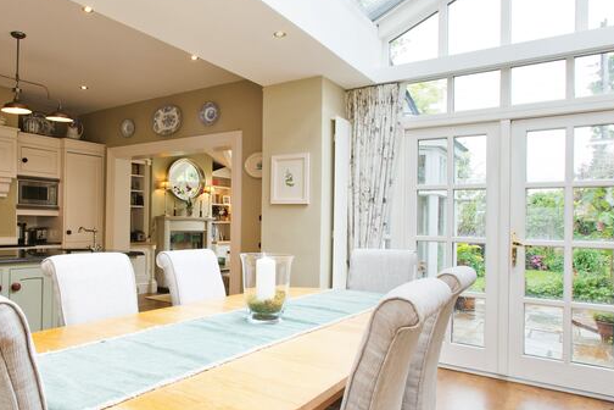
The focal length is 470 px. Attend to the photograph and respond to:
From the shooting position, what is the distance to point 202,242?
861cm

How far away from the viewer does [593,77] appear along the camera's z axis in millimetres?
3526

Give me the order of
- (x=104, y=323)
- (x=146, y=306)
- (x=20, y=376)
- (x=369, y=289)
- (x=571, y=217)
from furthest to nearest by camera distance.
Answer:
(x=146, y=306), (x=571, y=217), (x=369, y=289), (x=104, y=323), (x=20, y=376)

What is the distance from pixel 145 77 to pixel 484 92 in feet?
10.4

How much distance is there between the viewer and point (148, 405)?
0.97m

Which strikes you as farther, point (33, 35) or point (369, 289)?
point (33, 35)

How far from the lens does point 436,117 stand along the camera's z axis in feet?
13.0

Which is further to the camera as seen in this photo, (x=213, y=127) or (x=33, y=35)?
(x=213, y=127)

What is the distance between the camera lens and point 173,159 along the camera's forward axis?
8122 millimetres

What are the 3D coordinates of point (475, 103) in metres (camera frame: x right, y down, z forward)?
(1.27, -0.78, 3.88)

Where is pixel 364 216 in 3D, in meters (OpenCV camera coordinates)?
(0.46, 0.10, 4.01)

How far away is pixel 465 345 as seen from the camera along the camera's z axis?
3.80 meters

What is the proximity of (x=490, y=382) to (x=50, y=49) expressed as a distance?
4.53 m

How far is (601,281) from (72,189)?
541cm

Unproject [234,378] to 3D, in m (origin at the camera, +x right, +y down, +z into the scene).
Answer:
(-0.19, 0.46, 1.19)

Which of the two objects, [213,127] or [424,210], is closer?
[424,210]

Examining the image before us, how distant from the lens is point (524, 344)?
3.62 m

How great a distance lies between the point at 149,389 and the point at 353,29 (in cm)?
329

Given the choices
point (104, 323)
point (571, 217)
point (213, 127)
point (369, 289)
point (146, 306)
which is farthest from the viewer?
point (146, 306)

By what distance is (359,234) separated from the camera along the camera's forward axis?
4011 millimetres

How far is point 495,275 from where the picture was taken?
3.72 metres

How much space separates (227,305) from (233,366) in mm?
884

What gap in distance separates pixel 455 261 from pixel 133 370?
3140mm
